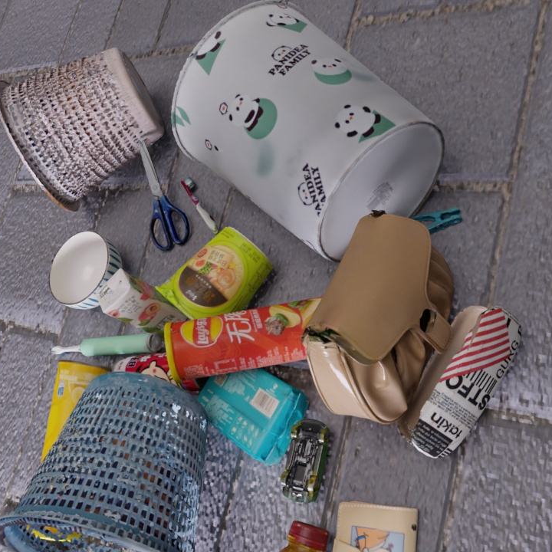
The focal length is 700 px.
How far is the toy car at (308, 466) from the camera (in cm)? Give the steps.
Edge pixels: (314, 420), (296, 502)
True size across the view: about 9.3 cm
Size in the image = sqrt((314 - 296)^2 + (502 - 420)^2) = 84 px
Distance from the camera = focal length * true size / size in the image = 700 * 9.3 / 84 = 77.5 cm
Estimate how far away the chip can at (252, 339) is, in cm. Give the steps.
Edge pixels: (163, 336), (315, 309)
True size across the view: about 17.5 cm
Size in the image = sqrt((315 - 163)^2 + (336 - 309)^2) = 154 px
Distance from the camera = focal length * true size / size in the image = 700 * 17.5 / 154 = 79.5 cm
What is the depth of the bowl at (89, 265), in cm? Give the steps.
Edge pixels: (102, 236), (62, 304)
True size across the view: about 11.7 cm
Size in the image = sqrt((102 - 62)^2 + (304 - 236)^2) = 79 px
Distance from the camera = focal length * true size / size in the image = 700 * 11.7 / 79 = 103.7 cm
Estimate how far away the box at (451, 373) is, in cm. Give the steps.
Edge pixels: (502, 308), (420, 452)
True size across the view: about 16.8 cm
Size in the image = sqrt((502 - 420)^2 + (452 - 308)^2) = 166 px
Distance from the camera = focal length * true size / size in the image = 700 * 16.8 / 166 = 70.8 cm
